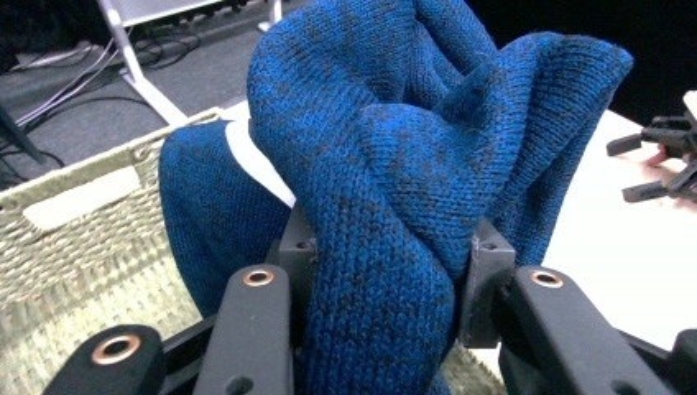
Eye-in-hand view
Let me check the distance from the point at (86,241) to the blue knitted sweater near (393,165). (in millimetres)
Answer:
about 352 mm
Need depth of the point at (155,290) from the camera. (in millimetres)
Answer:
about 334 mm
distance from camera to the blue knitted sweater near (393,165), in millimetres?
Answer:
about 75 mm
